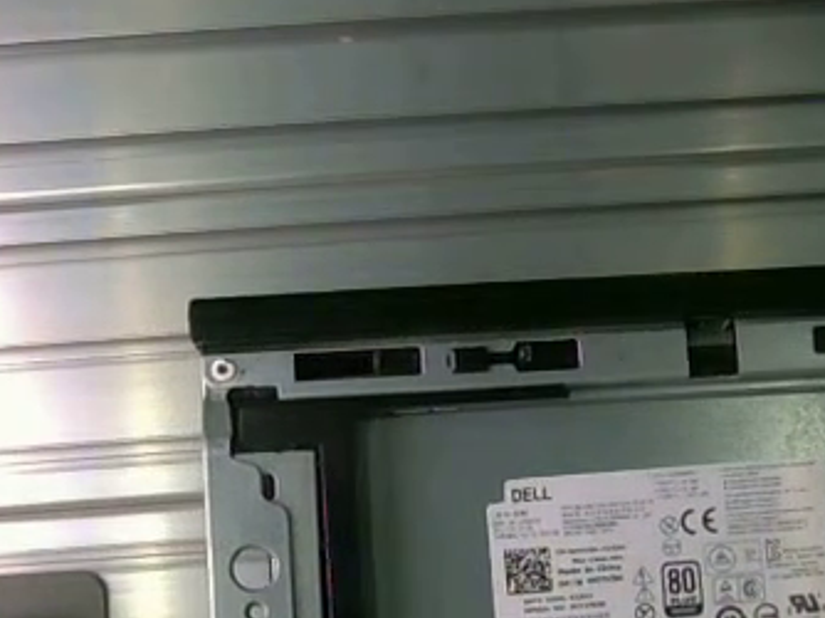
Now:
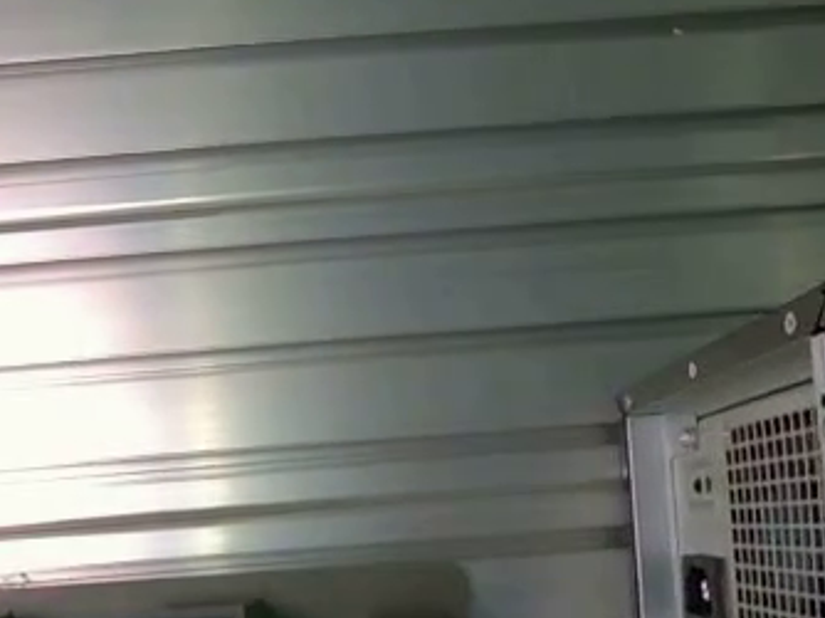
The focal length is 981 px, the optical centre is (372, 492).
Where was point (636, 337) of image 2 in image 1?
hidden
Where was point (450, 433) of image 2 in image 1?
[95, 442]
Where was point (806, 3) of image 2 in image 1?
[465, 11]
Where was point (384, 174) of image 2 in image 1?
[34, 182]
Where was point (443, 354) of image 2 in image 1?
[89, 363]
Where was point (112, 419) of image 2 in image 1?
out of view
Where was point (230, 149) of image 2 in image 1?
out of view
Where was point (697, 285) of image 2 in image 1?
hidden
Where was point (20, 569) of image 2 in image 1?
out of view
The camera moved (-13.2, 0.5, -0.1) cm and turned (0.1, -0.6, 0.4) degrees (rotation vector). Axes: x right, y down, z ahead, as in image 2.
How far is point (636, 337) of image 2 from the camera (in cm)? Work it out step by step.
In image 1: hidden, so can't triangulate
Estimated depth ≈ 37.7 cm
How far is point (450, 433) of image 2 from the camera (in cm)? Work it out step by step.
In image 1: (95, 442)
Lens distortion: small
Corrected for the turn = (95, 442) rotated by (-0.1, 0.6, -0.4) degrees = (106, 446)
Disparity in x = 106 - 450 = -344 px
Pixels from centre = 106 - 372 = -266 px
Depth = (focal length × move right - pixels from centre × move ahead) / disparity = (981 × (-13.2) - (-266) × (-0.1)) / (-344) = (-12949.2 - 26.6) / (-344) = -12975.8 / (-344) = 37.7 cm
